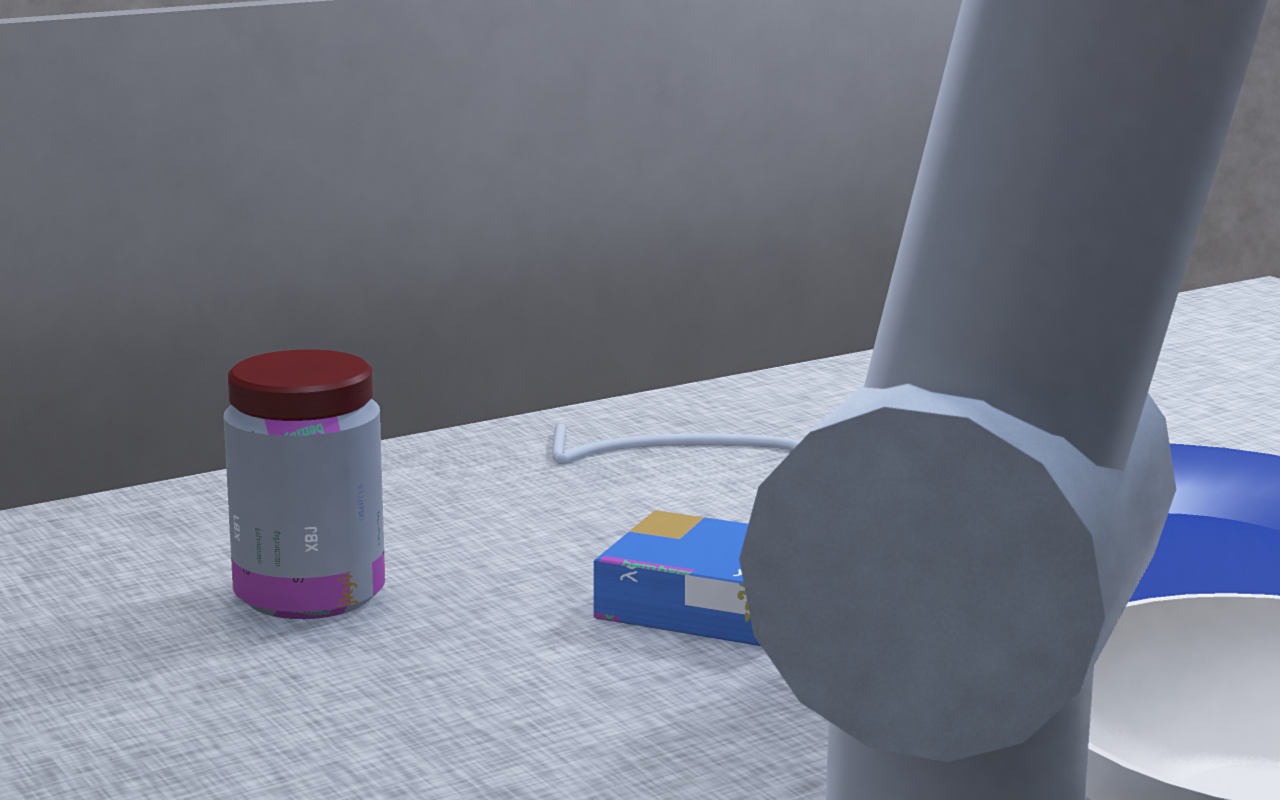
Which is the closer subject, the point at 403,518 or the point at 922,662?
the point at 922,662

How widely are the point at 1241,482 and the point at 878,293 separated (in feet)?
1.791

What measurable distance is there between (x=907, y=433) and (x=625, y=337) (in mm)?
938

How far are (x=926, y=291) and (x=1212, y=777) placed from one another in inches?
12.37

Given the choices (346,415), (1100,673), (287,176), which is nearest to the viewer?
(1100,673)

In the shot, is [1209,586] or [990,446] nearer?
[990,446]

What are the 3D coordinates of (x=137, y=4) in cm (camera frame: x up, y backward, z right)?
(71.2, -404.1, -90.4)

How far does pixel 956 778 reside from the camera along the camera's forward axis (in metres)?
0.623

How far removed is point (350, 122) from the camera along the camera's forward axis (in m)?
1.364

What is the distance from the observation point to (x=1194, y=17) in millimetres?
551

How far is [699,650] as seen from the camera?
3.097ft

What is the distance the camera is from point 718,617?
95.2 centimetres

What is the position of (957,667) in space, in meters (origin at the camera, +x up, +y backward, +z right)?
(-0.071, -0.595, 0.084)

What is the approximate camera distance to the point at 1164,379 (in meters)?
1.329

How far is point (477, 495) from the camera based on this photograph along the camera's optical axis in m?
1.129

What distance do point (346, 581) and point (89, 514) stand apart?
0.194 metres

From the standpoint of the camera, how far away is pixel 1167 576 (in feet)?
3.332
